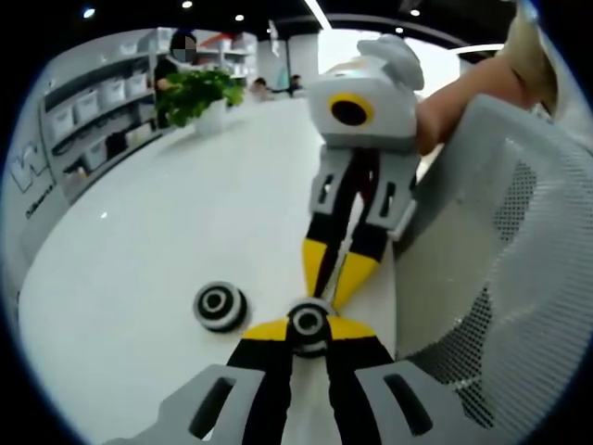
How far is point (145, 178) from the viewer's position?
404mm

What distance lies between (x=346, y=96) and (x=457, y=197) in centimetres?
15.2

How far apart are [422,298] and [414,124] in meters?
0.162

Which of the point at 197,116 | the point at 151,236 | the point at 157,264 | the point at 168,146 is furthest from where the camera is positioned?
the point at 168,146

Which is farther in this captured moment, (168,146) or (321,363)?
(168,146)

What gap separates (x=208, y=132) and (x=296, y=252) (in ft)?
2.294

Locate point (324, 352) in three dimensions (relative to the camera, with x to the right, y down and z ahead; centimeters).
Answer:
(1.5, 8.7, 11.7)

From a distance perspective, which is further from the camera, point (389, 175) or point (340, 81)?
point (389, 175)

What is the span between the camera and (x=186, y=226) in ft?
0.776

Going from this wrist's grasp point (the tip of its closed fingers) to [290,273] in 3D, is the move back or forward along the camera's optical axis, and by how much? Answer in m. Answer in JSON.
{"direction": "forward", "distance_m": 0.063}

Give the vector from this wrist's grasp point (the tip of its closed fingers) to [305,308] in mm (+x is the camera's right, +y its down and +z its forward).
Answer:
(-2, -1, 16)

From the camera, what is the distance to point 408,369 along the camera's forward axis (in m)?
0.053

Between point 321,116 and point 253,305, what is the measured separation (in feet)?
0.509

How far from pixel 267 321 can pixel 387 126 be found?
0.167m

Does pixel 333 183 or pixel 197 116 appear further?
pixel 197 116

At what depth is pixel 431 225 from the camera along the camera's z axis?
0.185 m

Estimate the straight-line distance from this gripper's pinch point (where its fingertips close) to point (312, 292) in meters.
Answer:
0.033

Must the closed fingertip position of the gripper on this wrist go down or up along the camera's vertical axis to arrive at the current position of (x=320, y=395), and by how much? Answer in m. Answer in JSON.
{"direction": "down", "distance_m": 0.056}

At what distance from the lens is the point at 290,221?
233 mm

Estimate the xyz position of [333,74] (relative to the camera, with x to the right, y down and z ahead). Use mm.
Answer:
(19, -95, 94)

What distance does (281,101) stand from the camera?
1.318m

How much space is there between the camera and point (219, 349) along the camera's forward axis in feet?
0.405

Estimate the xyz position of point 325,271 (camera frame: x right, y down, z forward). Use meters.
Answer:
(0.017, 0.034, 0.149)

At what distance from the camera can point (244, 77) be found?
292.2cm

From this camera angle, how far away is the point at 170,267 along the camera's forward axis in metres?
0.184

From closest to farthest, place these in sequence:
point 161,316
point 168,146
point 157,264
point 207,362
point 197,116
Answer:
point 207,362, point 161,316, point 157,264, point 197,116, point 168,146

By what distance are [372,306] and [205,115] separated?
30.89 inches
